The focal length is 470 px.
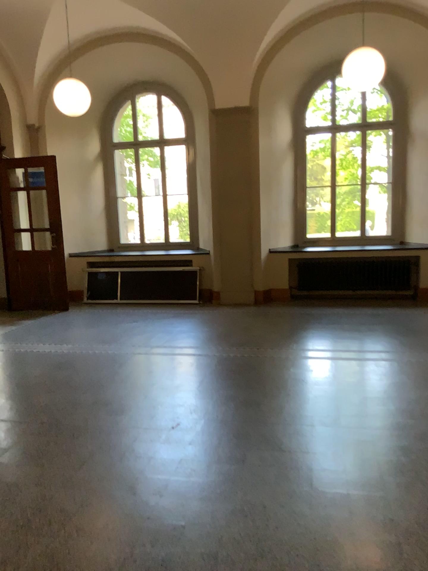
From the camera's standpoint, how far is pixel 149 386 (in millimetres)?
4285

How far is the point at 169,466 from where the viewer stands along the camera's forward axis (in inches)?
114

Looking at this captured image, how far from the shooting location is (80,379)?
451 centimetres

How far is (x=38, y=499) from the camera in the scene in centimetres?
258

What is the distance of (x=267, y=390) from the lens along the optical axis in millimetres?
4070

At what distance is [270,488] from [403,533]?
699 millimetres

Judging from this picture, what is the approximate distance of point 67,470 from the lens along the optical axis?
2.87 meters

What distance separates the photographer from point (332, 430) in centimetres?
328

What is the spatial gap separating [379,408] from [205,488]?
5.45 ft

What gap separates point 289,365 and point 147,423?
1.73 metres

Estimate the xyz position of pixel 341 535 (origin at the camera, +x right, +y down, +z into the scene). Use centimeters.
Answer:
(60, 119, 220)

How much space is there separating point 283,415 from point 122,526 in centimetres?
158

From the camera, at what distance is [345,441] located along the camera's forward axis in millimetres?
3107

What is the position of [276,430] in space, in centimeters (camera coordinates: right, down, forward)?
(44, 106, 330)

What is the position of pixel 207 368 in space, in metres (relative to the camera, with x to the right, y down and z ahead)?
(-0.06, 0.89, 4.73)

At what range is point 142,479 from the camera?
2.75 m
